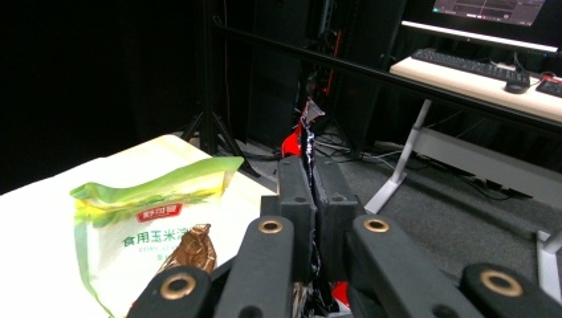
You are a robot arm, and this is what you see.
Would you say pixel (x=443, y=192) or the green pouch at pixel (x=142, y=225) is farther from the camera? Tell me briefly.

Comparing the green pouch at pixel (x=142, y=225) and pixel (x=443, y=192), the more distant object is pixel (x=443, y=192).

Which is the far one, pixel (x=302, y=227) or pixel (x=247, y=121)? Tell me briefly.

Of pixel (x=302, y=227) and pixel (x=247, y=121), the more remote from the camera is pixel (x=247, y=121).

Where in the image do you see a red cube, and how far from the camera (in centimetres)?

This photo doesn't show any red cube.

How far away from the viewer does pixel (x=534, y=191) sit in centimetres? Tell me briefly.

The range from the camera to pixel (x=534, y=191) is 136.4 centimeters.

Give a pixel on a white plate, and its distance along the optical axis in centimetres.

I can't see the white plate here.

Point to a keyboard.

(x=465, y=62)

